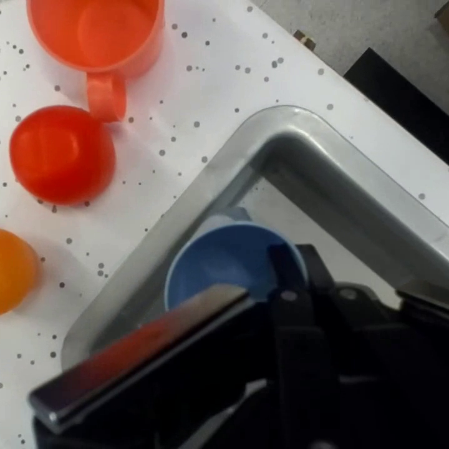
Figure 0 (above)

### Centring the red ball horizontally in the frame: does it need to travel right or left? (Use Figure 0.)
right

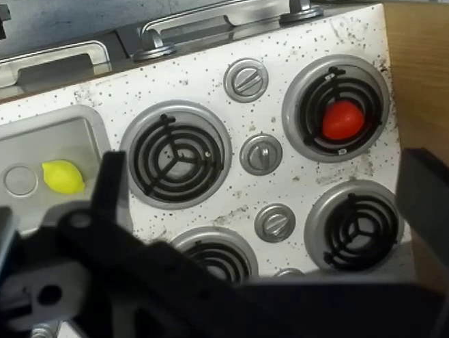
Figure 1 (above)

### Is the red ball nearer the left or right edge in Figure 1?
right

